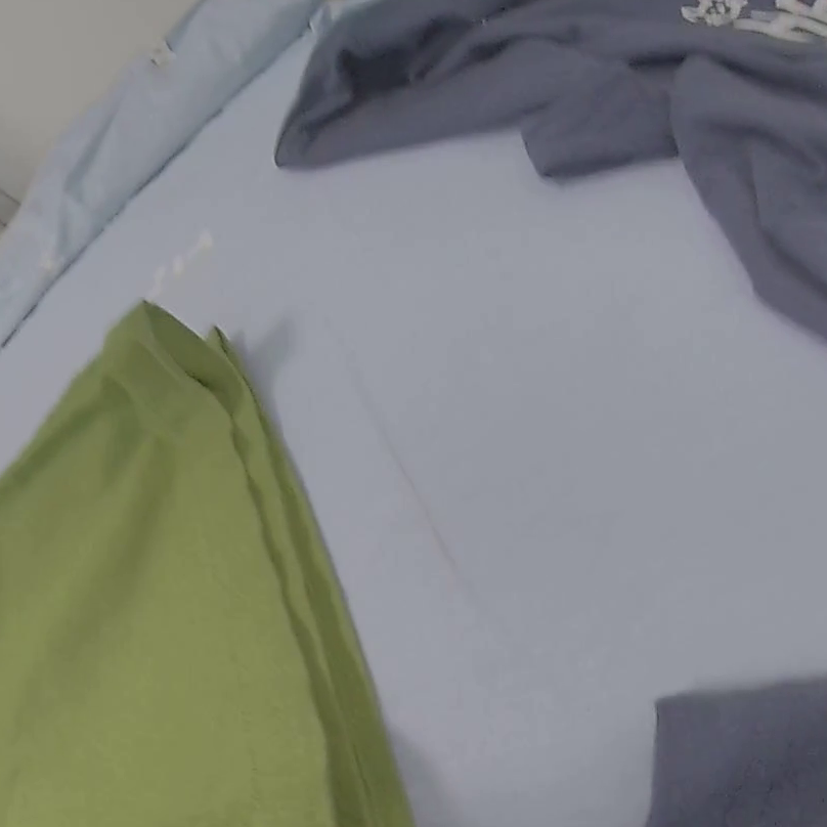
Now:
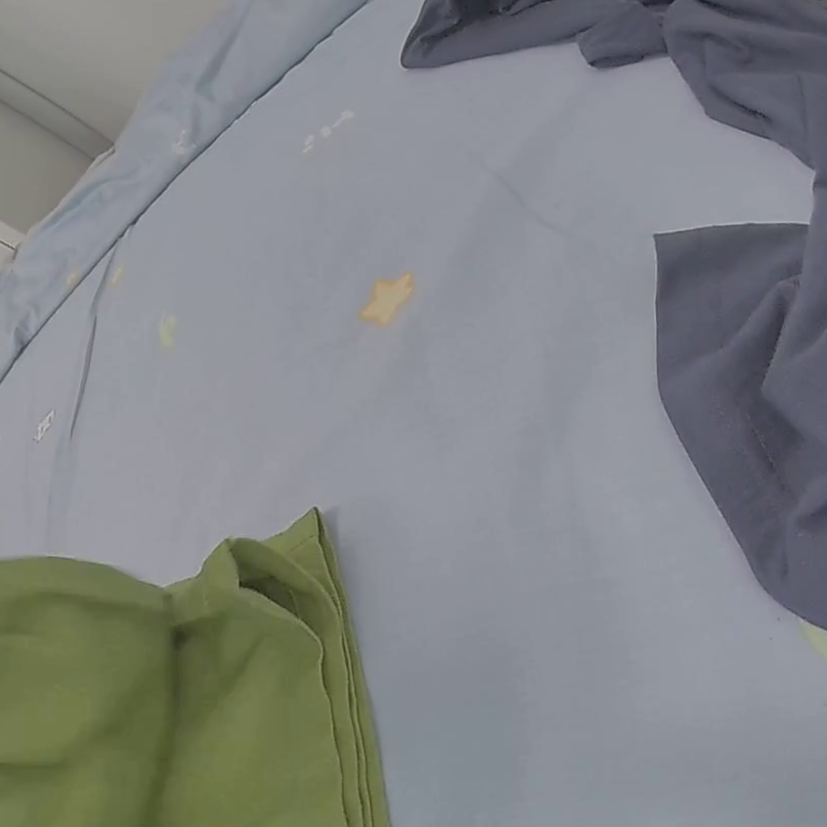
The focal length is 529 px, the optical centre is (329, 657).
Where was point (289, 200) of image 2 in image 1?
hidden
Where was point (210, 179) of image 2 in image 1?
[67, 309]
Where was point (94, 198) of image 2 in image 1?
out of view
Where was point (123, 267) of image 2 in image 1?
out of view
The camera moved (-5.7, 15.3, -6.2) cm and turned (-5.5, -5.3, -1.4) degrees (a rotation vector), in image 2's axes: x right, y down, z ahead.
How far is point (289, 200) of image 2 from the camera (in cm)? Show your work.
Same point in image 1: hidden, so can't triangulate
Depth ≈ 30.8 cm
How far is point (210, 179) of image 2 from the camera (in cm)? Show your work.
Same point in image 1: (67, 309)
Lens distortion: too large to triangulate
Depth ≈ 41.2 cm
